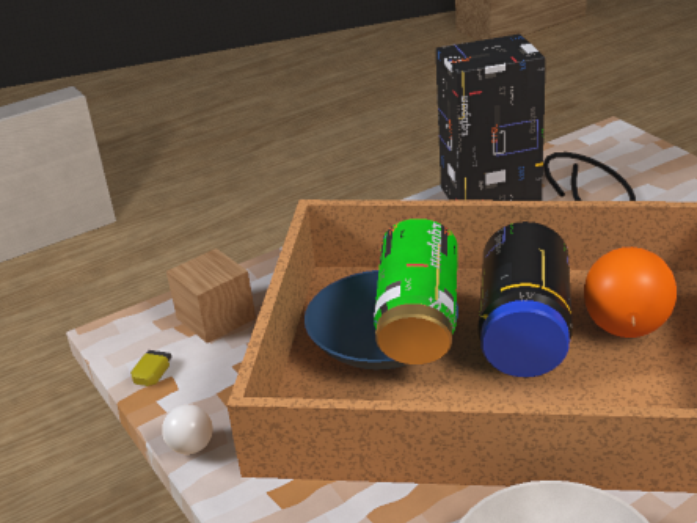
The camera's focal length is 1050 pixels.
Along the camera's viewing axis, the cube at (x=211, y=296) is 0.955 m out.
Comparing the plug at (x=151, y=368) with the spot at (x=80, y=459), the object at greater depth is the spot at (x=80, y=459).
Checking the spot at (x=457, y=223) against the spot at (x=495, y=410), the farther from the camera turns out to be the spot at (x=457, y=223).
From where the picture was taken, the spot at (x=212, y=274) is about 0.972 m away.
The spot at (x=457, y=223) and the plug at (x=151, y=368) sit about 0.316 m from each other.
The distance from the camera to the spot at (x=600, y=399) is 0.860 m.
The depth of the spot at (x=664, y=283) is 0.881 m.
